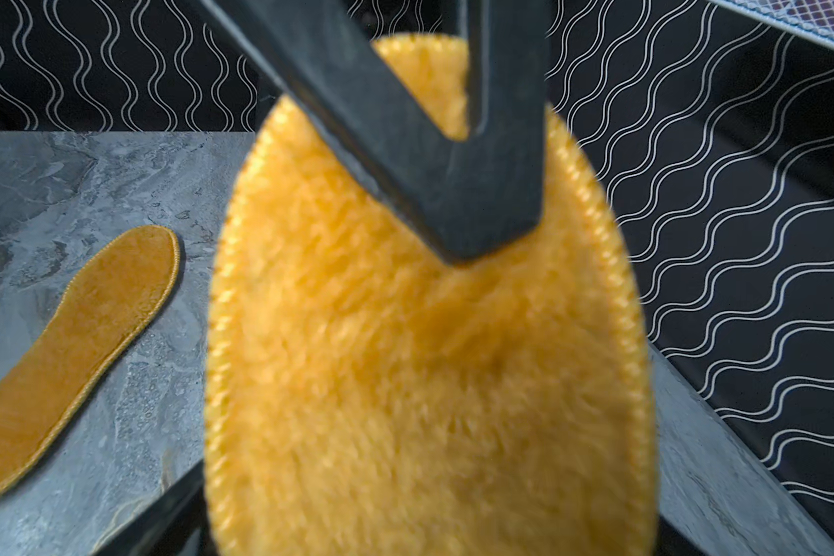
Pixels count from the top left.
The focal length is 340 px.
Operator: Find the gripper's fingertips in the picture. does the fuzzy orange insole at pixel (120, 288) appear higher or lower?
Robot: Higher
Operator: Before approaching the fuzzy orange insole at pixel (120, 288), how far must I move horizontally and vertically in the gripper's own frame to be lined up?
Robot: Left 0.258 m, down 0.064 m
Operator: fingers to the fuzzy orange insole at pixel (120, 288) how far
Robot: Approximately 0.333 m
